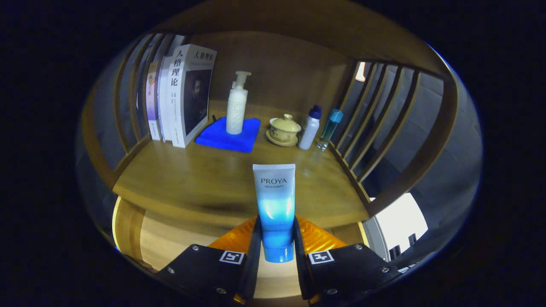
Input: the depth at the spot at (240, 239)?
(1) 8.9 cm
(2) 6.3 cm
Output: (1) 8.9 cm
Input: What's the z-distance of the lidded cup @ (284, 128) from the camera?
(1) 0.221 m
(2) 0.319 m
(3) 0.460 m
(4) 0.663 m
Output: (2) 0.319 m
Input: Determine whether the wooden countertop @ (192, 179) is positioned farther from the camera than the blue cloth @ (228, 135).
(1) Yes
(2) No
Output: (2) No
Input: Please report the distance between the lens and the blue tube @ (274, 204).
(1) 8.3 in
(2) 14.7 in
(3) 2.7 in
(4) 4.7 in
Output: (4) 4.7 in
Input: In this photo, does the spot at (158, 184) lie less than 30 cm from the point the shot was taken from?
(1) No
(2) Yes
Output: (2) Yes
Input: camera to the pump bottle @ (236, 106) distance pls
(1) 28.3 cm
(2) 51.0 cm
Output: (1) 28.3 cm
